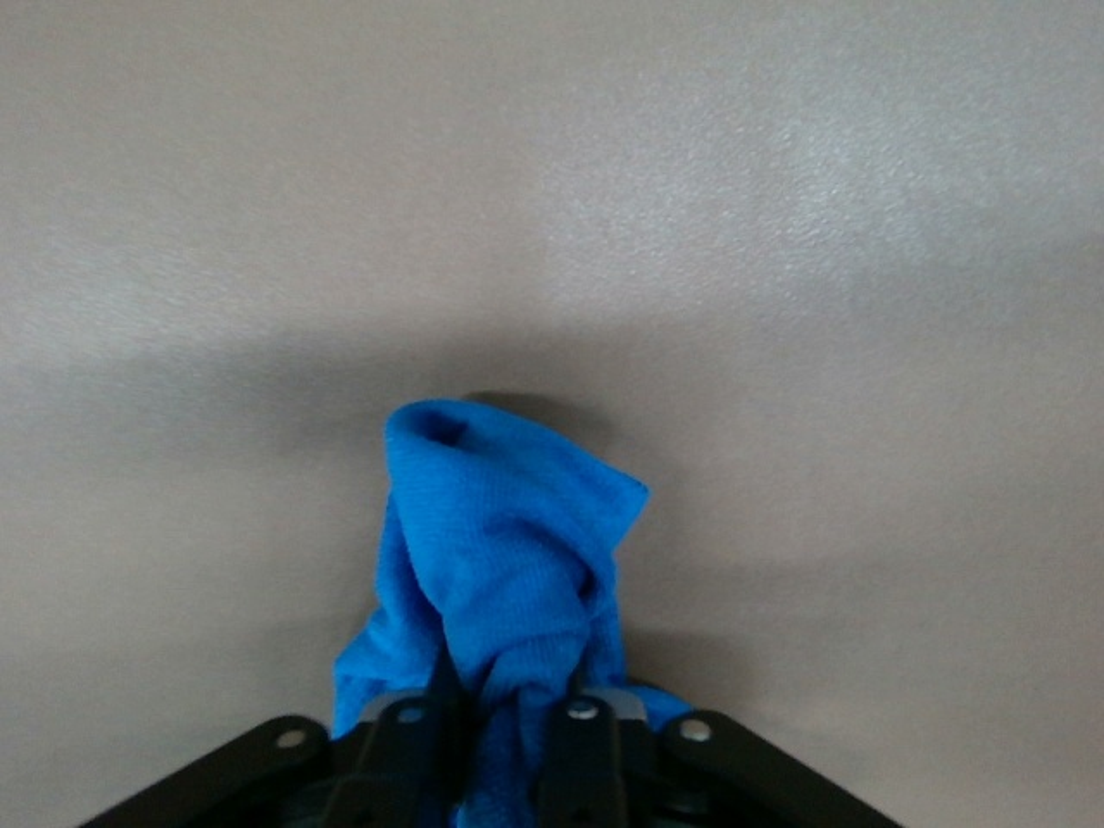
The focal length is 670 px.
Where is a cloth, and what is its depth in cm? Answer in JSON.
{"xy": [508, 521], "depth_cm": 12.8}
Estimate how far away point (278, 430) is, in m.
0.150
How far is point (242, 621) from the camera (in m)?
0.160
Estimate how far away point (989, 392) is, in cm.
14.4
